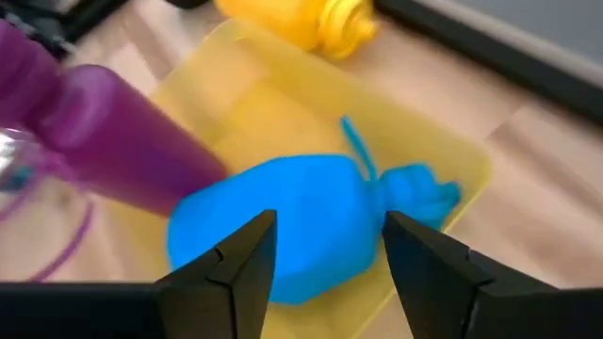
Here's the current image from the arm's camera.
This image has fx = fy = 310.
**Question:** Of the two sideways gaps around the purple bottle seen at (137, 159), is the gap to the left border the larger one?
(1) no
(2) yes
**Answer:** 1

**Question:** Of the purple bottle seen at (137, 159) or the yellow bottle seen at (327, 26), which one would someone be wrong to call the one on the left in this photo?
(1) the purple bottle
(2) the yellow bottle
**Answer:** 2

**Question:** Would the lens need a longer focus distance for the yellow bottle seen at (327, 26) than for the blue bottle seen at (330, 203)?
(1) yes
(2) no
**Answer:** 1

**Question:** When a scanner sweeps this picture from top to bottom, does it reach the purple bottle seen at (137, 159) earlier than the yellow bottle seen at (327, 26)?
(1) no
(2) yes
**Answer:** 1

